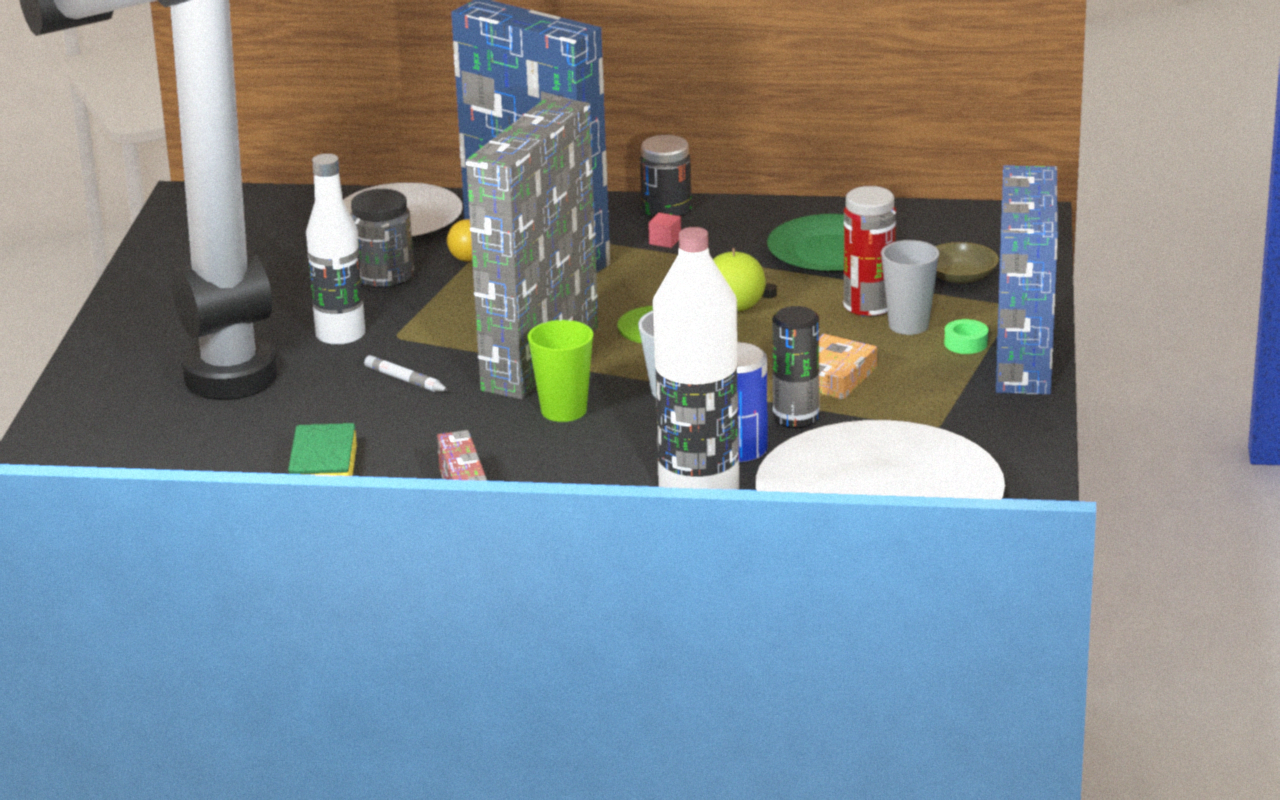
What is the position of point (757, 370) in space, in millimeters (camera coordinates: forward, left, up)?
(3255, -129, 32)

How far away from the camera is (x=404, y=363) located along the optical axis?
353.7 centimetres

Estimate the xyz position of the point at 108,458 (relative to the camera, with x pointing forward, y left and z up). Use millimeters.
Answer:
(3358, 602, -66)

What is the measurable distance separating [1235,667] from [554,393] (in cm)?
150.3

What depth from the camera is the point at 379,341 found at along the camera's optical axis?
358.8 cm

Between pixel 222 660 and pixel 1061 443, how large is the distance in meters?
0.961

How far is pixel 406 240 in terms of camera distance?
12.124ft

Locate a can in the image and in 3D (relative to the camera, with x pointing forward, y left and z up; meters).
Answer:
[795, 366], at (3.329, -0.175, 0.038)

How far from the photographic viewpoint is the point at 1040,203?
11.129 ft

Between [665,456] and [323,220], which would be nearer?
[665,456]

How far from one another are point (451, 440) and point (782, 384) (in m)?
0.381

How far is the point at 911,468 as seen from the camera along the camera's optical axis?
3.279 m

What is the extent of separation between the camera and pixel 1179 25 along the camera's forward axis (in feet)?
21.818

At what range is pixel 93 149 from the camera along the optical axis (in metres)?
5.818

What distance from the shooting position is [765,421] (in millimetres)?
3300

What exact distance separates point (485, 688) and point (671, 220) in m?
0.830

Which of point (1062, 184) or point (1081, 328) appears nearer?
point (1062, 184)

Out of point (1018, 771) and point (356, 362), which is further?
point (356, 362)
